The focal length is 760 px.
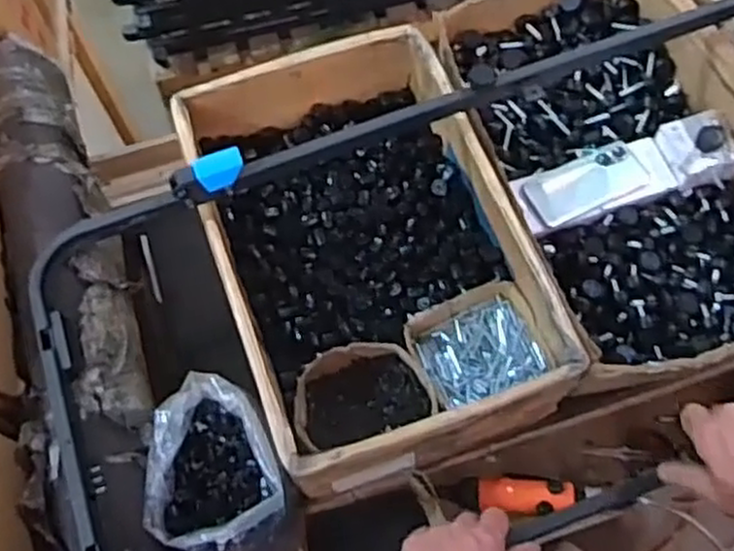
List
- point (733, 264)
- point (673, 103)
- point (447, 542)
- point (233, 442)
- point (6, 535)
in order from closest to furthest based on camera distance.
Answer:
1. point (447, 542)
2. point (6, 535)
3. point (233, 442)
4. point (733, 264)
5. point (673, 103)

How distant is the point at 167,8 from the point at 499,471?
1.51 metres

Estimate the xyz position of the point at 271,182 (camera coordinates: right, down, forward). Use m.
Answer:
(-0.130, -0.127, 1.035)

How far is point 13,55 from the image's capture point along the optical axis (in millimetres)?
1006

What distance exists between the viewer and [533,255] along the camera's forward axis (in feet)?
2.83

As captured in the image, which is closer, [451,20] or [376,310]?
[376,310]

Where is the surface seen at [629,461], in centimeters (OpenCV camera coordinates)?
(33.1, 23.5, 95.7)

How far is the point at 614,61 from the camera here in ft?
3.60

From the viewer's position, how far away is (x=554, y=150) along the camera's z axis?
1076 mm

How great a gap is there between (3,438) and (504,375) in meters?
0.56

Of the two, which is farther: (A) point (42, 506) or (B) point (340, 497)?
(B) point (340, 497)

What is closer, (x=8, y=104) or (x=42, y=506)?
(x=42, y=506)

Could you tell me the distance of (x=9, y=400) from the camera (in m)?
0.81

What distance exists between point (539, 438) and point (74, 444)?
582mm

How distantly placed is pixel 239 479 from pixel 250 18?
5.048 ft

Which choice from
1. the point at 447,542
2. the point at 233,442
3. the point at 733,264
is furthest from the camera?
the point at 733,264

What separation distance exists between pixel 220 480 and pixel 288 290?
0.27m

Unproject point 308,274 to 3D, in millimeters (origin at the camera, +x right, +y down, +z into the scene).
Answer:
(-77, -2, 1000)

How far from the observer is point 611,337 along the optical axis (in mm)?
936

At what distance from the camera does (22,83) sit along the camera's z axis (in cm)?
101.1

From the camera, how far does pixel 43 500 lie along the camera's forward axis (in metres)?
0.78

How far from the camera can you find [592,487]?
94.8cm

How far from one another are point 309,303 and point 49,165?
371 mm
